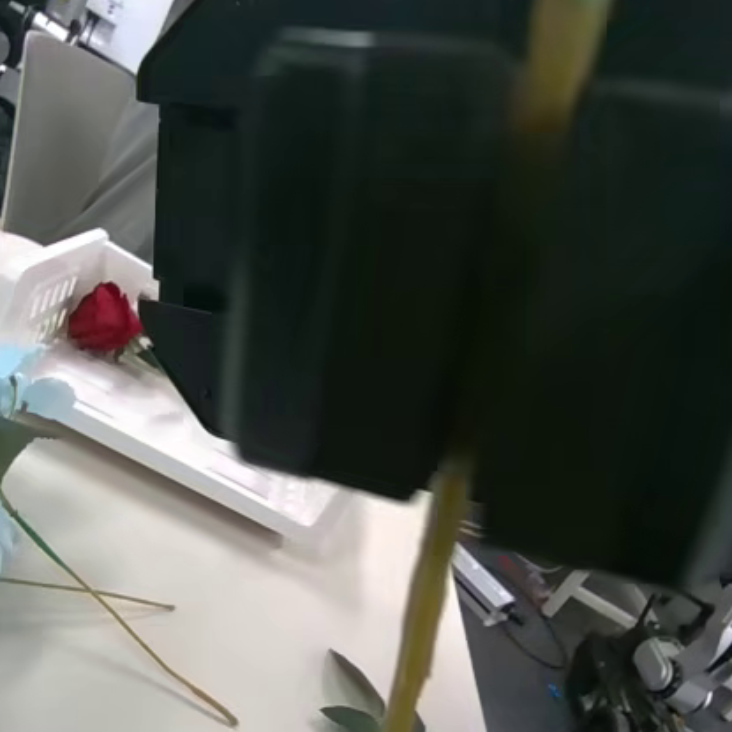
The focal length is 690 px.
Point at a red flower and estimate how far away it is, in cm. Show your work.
Pixel: (104, 320)
Opposite edges: (76, 345), (127, 302)
Span in pixels = sqrt((127 - 76)^2 + (345 - 302)^2) = 67 px
Actual span ≈ 7.6 cm
Depth = focal length * actual span / span in pixels = 690 * 7.6 / 67 = 78.3 cm
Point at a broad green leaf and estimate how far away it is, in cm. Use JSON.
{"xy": [366, 731], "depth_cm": 52.3}
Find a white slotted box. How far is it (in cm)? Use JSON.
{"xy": [136, 413], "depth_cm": 73.0}
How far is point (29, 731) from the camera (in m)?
0.38
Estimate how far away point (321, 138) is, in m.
0.06
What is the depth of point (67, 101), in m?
1.05
